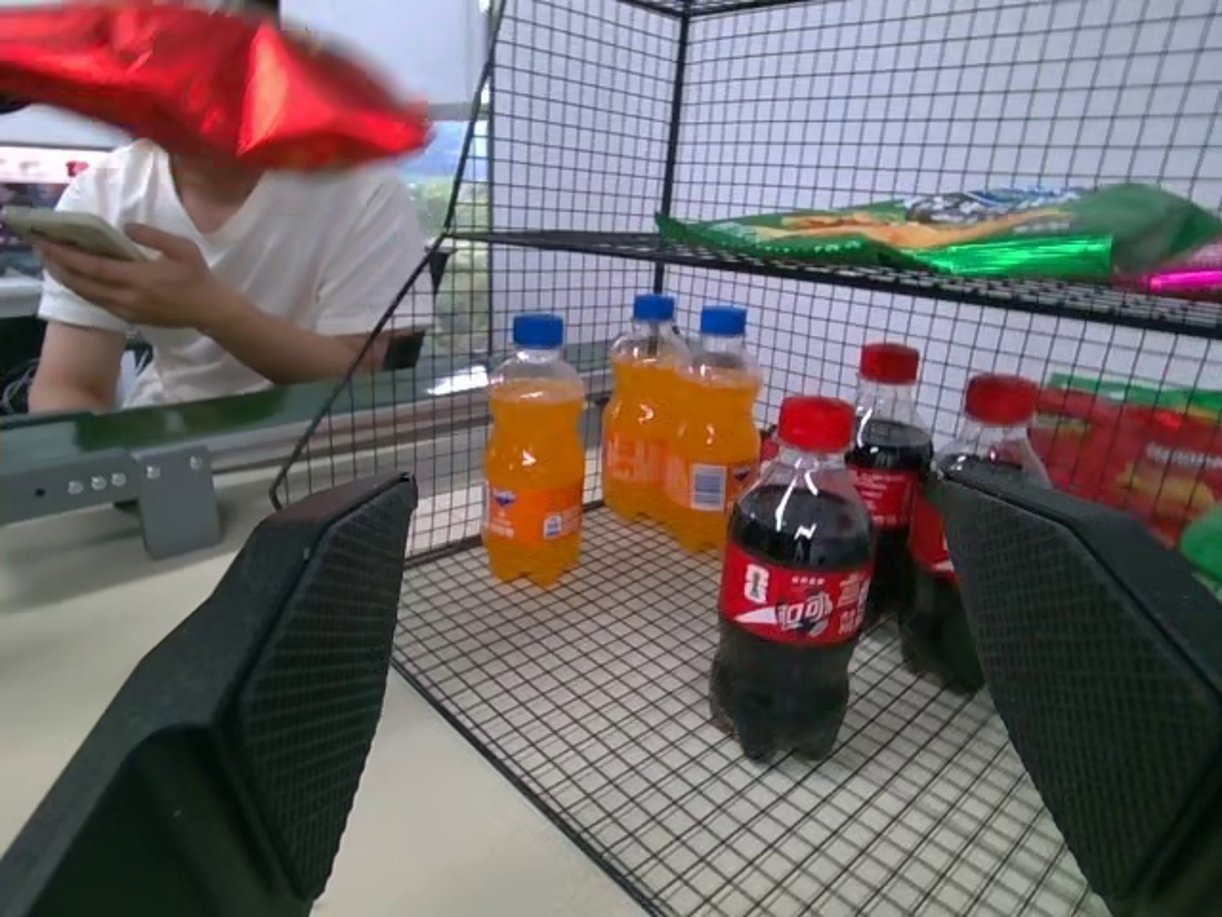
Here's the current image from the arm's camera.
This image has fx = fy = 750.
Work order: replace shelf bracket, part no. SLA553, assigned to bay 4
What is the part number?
SLA553
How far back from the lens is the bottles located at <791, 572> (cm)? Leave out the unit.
32.3
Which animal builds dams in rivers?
The beaver
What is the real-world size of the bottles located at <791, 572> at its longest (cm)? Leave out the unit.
15.8
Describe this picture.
A black gripper faces a wire mesh shelf holding bottled drinks and colorful snack bags, with a person in a white shirt holding a phone in the background.
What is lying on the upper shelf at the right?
It is a shiny green packet.
